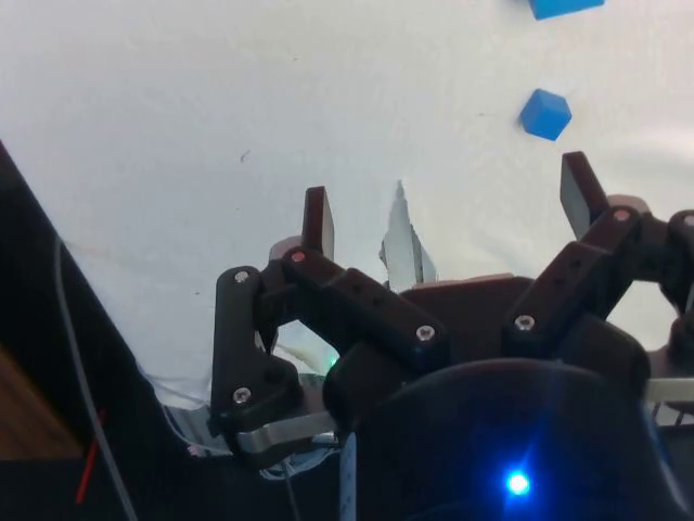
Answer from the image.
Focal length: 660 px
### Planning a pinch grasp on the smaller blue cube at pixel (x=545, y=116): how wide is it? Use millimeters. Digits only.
40

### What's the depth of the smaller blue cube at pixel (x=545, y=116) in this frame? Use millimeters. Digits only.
565

